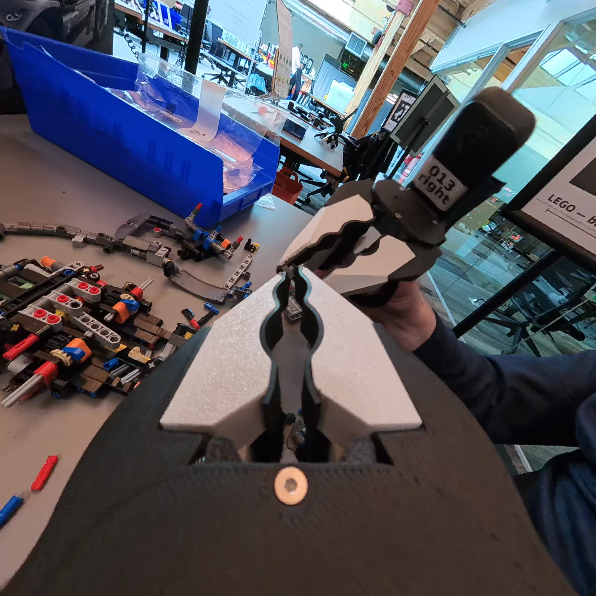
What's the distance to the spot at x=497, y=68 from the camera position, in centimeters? About 377.0 centimeters.
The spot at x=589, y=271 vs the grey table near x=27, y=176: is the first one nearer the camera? No
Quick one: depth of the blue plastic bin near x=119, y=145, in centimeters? I'd estimate 32.5 centimeters.
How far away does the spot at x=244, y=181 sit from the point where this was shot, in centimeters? I'd say 44.0 centimeters.
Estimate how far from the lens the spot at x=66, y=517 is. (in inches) Its depth is about 1.9 inches.
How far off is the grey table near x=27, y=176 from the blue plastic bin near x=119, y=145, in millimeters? It's about 102 millimeters.
